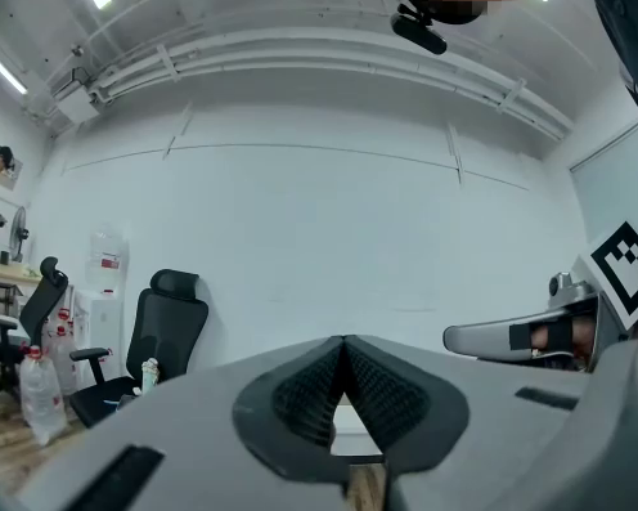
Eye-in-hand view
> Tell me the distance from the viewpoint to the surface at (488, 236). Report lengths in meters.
1.177 meters.
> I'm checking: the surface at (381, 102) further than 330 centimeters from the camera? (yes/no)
No.
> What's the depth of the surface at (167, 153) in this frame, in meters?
1.430 meters.
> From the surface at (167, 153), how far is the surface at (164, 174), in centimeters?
23.6 centimeters.
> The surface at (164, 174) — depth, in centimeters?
138.7 centimeters.
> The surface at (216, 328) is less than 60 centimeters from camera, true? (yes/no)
No.
